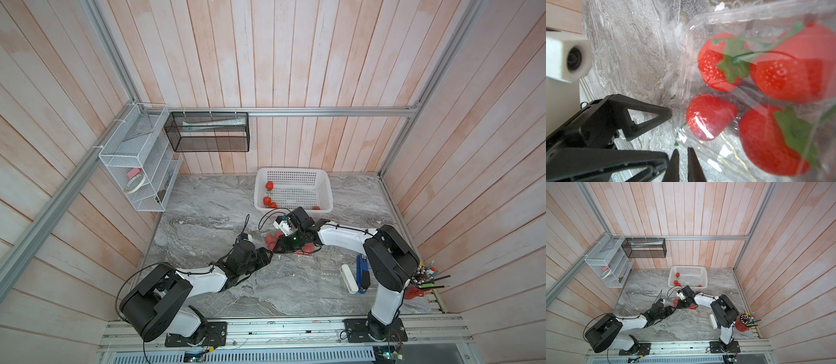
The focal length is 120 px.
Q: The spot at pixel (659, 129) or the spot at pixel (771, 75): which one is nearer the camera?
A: the spot at pixel (771, 75)
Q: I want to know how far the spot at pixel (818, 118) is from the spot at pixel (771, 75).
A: 1.8 inches
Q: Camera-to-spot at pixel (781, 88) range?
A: 2.7 inches
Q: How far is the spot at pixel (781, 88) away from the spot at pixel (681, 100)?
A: 4.1 inches
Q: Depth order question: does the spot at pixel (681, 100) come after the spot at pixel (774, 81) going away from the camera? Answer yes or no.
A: yes
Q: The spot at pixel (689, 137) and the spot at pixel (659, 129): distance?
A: 2.3 inches
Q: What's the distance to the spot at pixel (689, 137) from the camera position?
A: 5.9 inches
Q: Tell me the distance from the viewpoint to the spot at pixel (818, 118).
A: 3.2 inches
